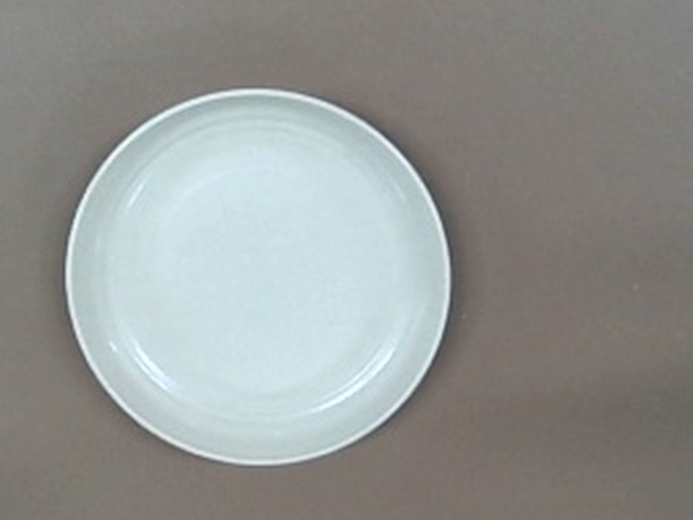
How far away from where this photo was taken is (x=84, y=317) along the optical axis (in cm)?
52.9

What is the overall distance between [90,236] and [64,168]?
40 mm

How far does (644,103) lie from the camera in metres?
0.533

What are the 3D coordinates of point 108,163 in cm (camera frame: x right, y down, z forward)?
(-12.0, -4.8, 51.2)

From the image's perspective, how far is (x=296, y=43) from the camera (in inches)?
20.62

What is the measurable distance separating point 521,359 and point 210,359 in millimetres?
170

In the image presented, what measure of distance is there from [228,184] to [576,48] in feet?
0.629

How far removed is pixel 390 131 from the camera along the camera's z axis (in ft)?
1.750

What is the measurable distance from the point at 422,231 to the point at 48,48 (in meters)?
0.214

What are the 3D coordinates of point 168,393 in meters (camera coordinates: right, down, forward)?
(-0.097, 0.073, 0.547)

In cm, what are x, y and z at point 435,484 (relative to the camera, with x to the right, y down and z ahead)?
(5.0, 12.8, 57.0)

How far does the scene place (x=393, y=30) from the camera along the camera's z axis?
1.718 ft

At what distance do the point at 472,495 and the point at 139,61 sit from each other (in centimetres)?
29.9

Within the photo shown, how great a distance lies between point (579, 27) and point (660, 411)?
214mm

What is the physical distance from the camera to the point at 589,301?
55.2 cm

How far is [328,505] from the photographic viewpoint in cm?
57.1

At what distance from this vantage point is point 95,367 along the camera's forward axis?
20.91 inches

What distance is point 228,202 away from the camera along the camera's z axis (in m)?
0.533
